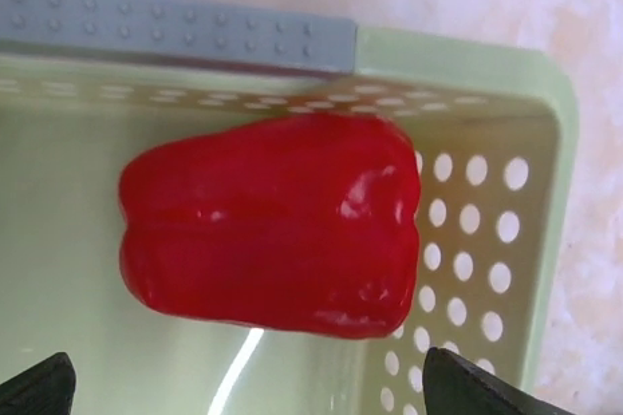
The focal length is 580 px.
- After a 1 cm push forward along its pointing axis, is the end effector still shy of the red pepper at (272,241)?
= yes
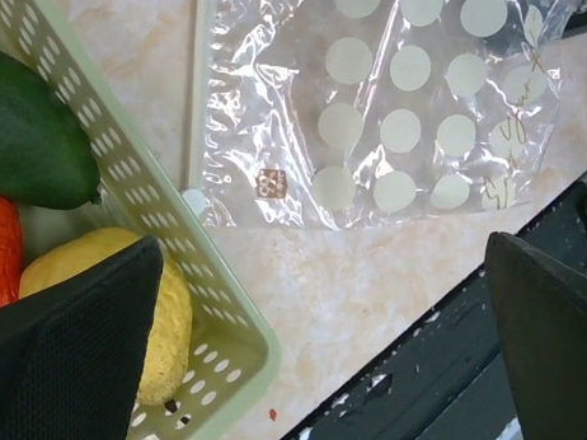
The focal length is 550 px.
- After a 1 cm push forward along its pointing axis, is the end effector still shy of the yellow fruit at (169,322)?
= yes
